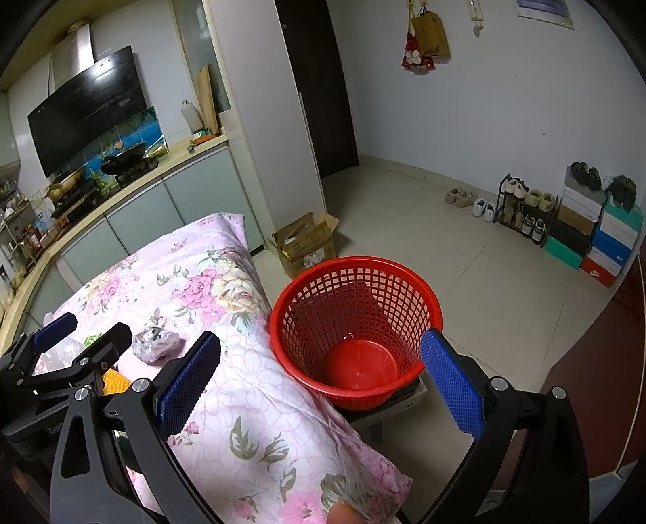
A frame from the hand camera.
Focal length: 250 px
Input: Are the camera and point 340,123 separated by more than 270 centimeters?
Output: Nope
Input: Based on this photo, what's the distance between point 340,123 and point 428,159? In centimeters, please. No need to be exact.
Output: 90 centimeters
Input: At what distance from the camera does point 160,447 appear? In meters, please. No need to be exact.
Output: 0.04 meters
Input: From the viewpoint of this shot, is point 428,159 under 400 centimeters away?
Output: Yep
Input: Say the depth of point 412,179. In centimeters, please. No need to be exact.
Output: 195 centimeters
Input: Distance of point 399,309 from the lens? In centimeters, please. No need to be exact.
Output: 36 centimeters
